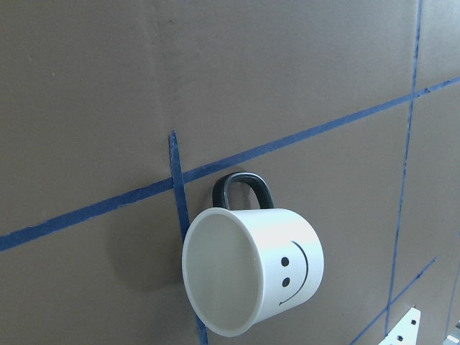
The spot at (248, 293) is 7.4 cm above the work surface.
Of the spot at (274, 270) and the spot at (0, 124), the spot at (0, 124) is lower.
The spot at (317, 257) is 8.5 cm above the work surface.
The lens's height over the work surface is 22.2 cm.
